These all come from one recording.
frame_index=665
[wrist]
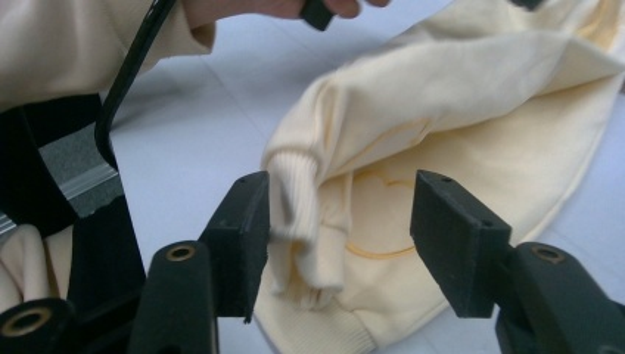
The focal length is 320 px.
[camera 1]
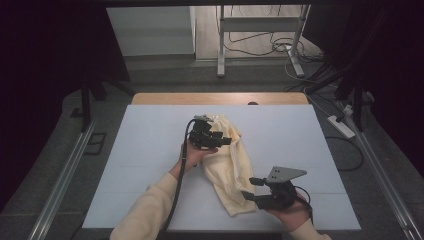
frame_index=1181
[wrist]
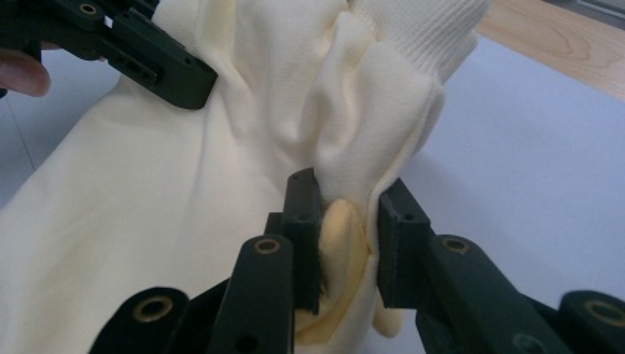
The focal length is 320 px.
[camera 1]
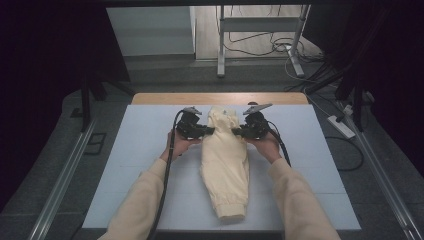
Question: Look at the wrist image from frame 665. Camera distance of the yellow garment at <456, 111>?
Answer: Its depth is about 181mm.

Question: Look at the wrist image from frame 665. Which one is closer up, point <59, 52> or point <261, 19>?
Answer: The closer one is point <59, 52>.

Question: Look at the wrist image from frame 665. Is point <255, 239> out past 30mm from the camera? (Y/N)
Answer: Y

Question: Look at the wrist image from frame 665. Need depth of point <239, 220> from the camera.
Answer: Close to 73mm.

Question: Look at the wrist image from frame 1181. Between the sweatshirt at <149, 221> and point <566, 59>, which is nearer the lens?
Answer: That would be the sweatshirt at <149, 221>.

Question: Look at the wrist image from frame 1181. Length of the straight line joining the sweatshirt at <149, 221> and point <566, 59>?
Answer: It's about 297mm.

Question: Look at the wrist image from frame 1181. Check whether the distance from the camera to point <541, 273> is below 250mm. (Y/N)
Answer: Y

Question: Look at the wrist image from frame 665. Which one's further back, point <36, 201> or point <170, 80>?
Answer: I'd go with point <36, 201>.

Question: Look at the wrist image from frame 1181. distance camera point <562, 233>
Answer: Roughly 156mm from the viewpoint.

